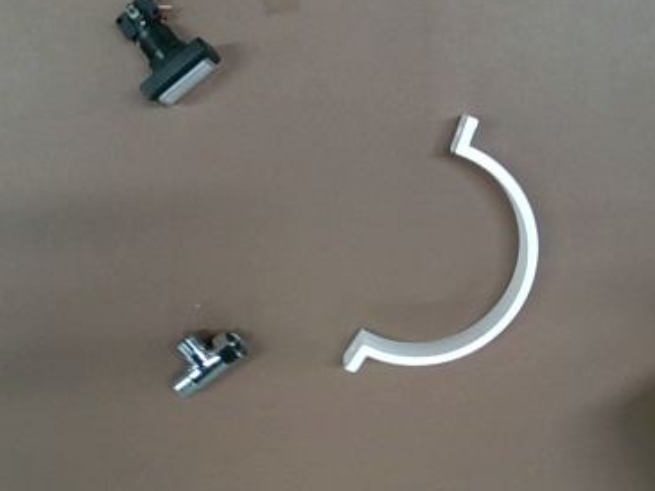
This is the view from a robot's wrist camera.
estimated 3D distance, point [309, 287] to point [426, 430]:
143 millimetres
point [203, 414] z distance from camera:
520 millimetres
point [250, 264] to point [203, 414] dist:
124 millimetres
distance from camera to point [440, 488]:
533 millimetres
